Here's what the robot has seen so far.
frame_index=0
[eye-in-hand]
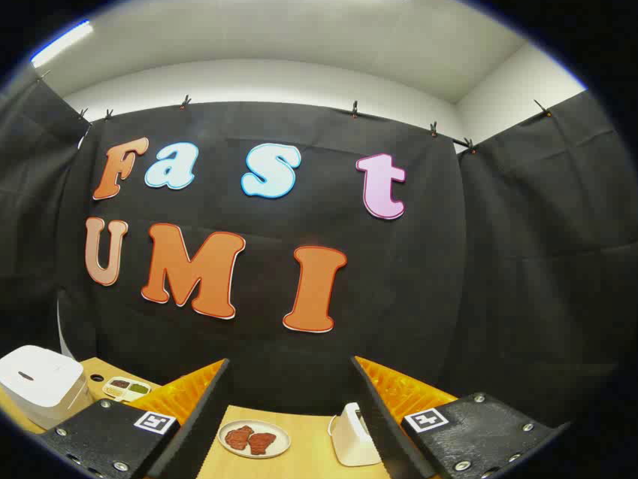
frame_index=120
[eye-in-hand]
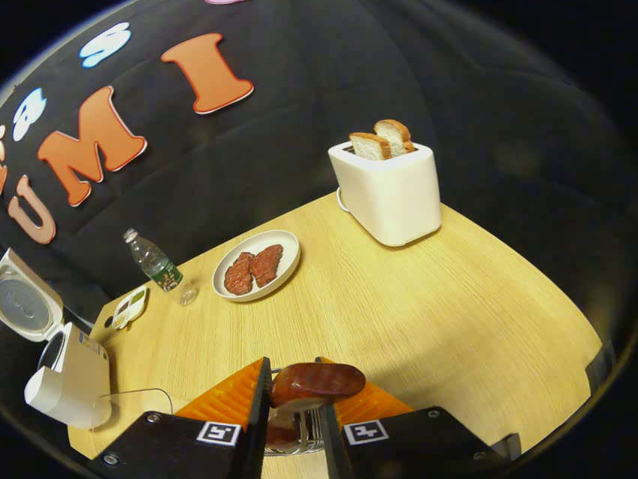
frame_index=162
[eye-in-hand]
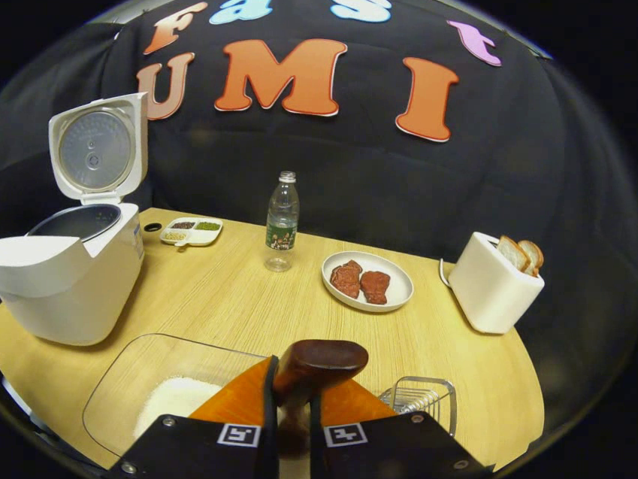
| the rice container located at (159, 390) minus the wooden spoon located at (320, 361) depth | 106 millimetres |
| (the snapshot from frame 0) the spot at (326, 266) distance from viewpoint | 750 millimetres |
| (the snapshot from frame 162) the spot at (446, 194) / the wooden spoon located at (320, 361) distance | 708 millimetres |
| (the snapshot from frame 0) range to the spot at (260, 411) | 619 millimetres |
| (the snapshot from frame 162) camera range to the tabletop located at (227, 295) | 410 millimetres |
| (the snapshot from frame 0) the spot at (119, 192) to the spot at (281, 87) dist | 1407 millimetres |
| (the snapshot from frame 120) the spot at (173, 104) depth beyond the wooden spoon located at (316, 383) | 354 millimetres |
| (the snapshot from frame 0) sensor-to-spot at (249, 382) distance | 667 millimetres |
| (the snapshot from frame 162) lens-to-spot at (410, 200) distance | 669 millimetres |
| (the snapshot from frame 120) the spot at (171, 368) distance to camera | 321 millimetres |
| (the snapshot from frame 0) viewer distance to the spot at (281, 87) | 1457 millimetres |
